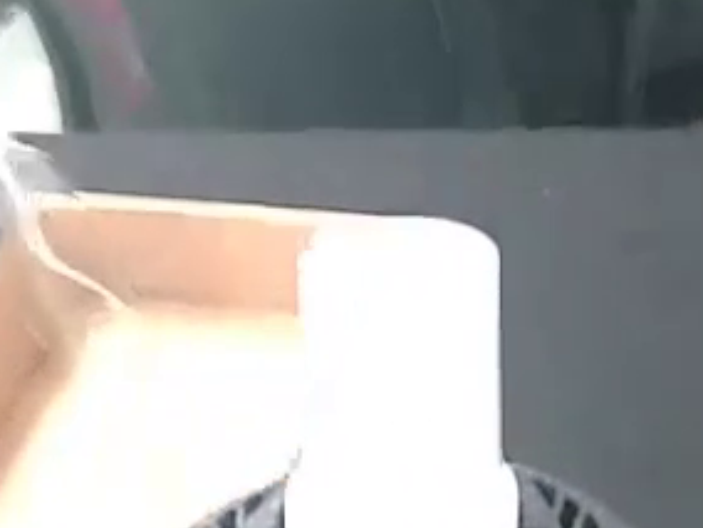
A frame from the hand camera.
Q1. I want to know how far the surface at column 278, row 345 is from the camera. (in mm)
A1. 411

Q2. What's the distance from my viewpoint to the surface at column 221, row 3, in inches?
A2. 28.6

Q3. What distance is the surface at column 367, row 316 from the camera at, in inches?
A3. 4.0

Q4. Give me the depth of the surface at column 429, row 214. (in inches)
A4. 17.5

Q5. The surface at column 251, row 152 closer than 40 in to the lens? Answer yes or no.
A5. yes

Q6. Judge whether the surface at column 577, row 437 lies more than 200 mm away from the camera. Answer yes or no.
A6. yes

